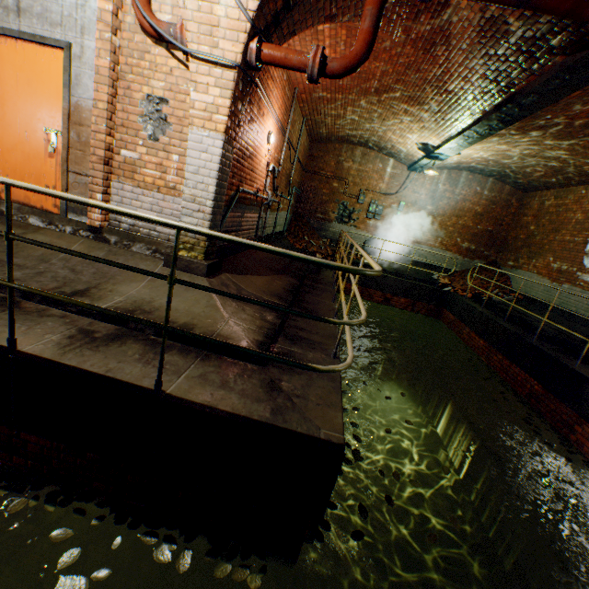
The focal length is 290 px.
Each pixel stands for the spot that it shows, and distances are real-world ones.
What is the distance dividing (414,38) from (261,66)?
3137 mm

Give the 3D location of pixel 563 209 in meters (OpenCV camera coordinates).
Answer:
(9.10, -2.88, 9.96)

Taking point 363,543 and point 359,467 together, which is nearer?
point 363,543

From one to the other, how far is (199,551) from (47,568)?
1.74 m

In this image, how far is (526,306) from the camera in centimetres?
991

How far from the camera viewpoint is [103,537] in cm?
279

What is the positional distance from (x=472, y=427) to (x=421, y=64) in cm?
883

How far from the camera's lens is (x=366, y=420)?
10891 mm

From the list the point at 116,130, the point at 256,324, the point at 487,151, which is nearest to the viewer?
the point at 256,324

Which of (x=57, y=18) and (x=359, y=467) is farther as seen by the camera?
(x=359, y=467)

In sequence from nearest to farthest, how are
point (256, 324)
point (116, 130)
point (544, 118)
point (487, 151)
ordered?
point (256, 324)
point (116, 130)
point (544, 118)
point (487, 151)

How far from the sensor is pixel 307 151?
42.4ft

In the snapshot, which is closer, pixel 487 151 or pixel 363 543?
pixel 363 543

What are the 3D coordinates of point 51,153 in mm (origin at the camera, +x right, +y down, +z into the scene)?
(-3442, -1997, 4164)

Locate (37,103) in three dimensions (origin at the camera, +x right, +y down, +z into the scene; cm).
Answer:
(-351, -261, 402)

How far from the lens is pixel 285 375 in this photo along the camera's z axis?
2.98 m

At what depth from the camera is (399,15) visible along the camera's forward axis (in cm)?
449

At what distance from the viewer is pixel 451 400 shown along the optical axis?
31.2 feet

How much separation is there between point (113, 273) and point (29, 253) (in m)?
1.17

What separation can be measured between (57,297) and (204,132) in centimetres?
263

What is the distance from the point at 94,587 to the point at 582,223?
44.4 ft

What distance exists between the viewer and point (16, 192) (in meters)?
4.38

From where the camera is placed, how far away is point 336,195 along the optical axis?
1332 cm
